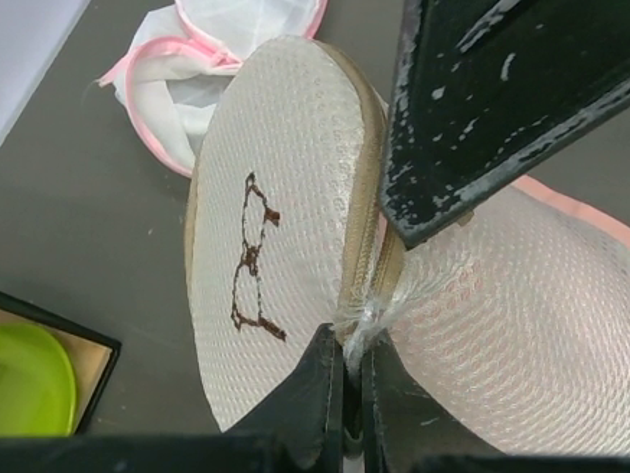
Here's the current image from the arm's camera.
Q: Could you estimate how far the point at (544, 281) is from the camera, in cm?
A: Roughly 16.7 cm
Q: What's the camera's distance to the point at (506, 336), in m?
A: Roughly 0.155 m
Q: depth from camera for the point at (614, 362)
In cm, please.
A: Roughly 17.6 cm
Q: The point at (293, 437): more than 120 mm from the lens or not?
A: No
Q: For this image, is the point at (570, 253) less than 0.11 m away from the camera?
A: No
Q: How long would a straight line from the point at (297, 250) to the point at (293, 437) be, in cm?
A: Roughly 9.2 cm
